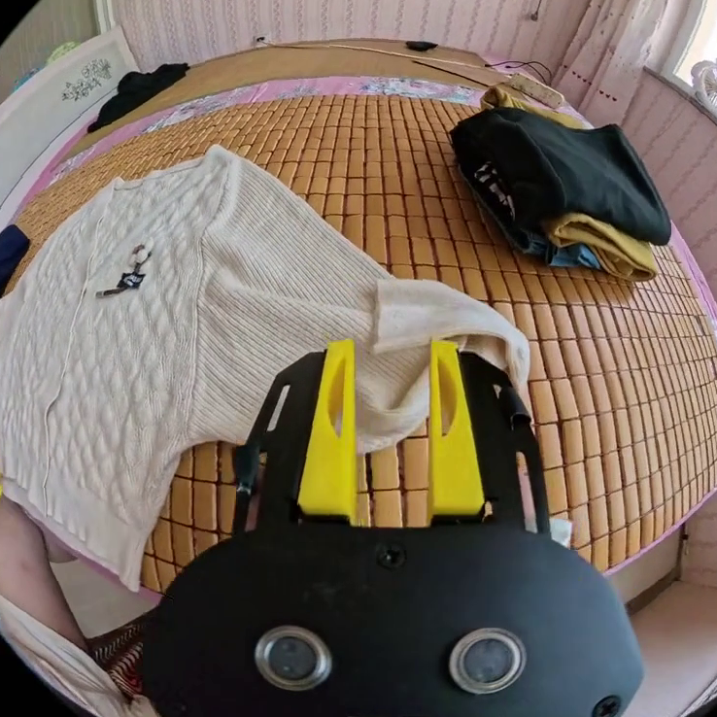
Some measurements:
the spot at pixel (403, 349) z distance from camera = 9.8 inches
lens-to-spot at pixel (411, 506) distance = 8.3 inches
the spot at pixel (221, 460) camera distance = 8.9 inches
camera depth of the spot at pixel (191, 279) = 11.3 inches
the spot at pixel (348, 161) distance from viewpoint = 14.9 inches
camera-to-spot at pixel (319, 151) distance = 15.3 inches
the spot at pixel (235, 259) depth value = 11.6 inches
